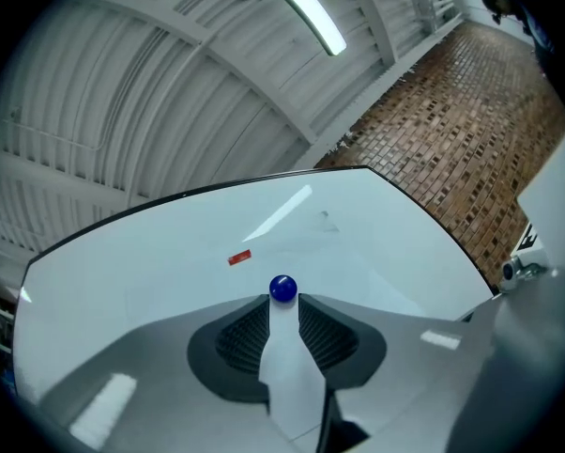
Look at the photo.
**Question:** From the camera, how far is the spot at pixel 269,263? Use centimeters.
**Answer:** about 16.9 centimeters

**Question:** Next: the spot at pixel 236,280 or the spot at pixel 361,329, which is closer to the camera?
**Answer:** the spot at pixel 361,329

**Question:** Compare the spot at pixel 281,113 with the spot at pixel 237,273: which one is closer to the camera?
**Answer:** the spot at pixel 237,273

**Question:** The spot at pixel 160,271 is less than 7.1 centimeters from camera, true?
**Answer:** no

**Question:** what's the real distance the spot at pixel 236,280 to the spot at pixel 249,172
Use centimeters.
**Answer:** about 154.7 centimeters

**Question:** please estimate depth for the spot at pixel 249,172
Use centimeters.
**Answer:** about 150.8 centimeters

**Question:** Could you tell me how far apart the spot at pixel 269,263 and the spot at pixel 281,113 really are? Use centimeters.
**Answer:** about 153.8 centimeters

